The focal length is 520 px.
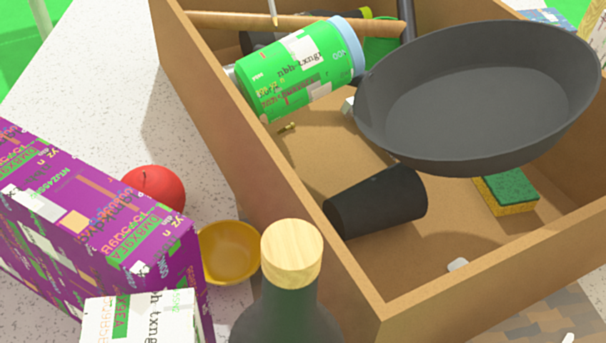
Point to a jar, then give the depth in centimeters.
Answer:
(299, 68), 53.7 centimeters

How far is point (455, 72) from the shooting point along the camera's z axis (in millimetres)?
615

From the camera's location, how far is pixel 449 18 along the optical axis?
77.0 cm

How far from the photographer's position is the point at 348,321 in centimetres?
42.8

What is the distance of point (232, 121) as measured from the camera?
0.551m

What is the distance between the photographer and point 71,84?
792mm

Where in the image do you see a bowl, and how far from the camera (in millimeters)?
(229, 251), 595 millimeters

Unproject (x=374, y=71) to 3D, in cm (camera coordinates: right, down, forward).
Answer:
(8.3, -11.6, 60.2)

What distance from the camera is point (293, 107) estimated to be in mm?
559

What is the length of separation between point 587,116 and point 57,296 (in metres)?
0.617

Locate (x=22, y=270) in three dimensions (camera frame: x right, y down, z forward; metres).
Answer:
(-0.279, 0.098, 0.514)

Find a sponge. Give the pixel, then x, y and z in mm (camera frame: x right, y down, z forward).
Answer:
[507,192], at (255, 26, 643)

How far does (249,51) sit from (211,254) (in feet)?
1.196

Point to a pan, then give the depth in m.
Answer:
(477, 96), 0.569 m

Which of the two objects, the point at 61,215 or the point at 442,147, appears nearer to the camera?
the point at 61,215

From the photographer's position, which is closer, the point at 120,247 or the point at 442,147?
the point at 120,247

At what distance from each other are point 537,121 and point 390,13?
45.3cm

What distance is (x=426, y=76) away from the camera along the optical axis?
0.625m

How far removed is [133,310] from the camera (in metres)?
0.339

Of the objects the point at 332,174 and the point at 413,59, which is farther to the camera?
the point at 332,174

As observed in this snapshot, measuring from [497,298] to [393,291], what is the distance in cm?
12.4
